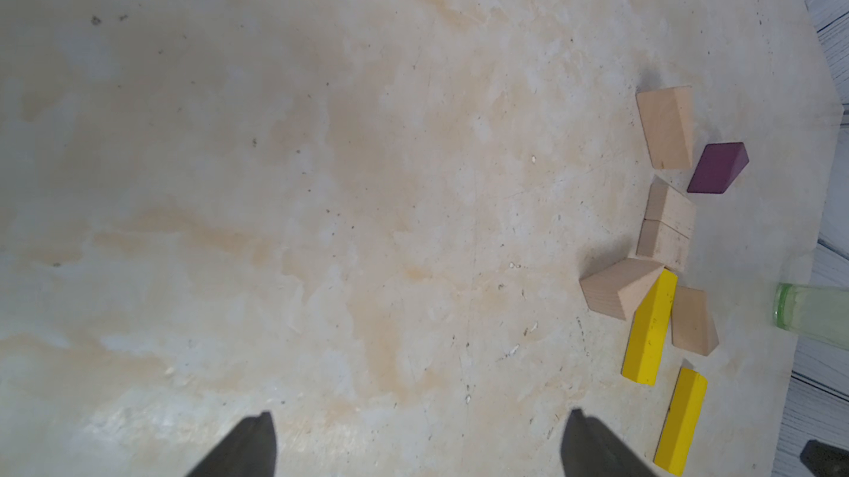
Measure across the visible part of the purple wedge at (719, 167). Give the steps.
True size ~ 5.3 cm
Endpoints: (708, 193), (732, 142)
Size in the image = sqrt((732 - 708)**2 + (193 - 142)**2) = 56 px
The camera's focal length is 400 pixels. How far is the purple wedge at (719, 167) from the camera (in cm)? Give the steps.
Depth = focal length * true size / size in the image = 400 * 5.3 / 56 = 37.9 cm
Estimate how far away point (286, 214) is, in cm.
16.9
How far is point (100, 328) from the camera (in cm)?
13.6
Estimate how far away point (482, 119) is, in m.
0.23
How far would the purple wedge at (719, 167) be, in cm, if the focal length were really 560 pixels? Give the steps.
Depth = focal length * true size / size in the image = 560 * 5.3 / 56 = 53.0 cm
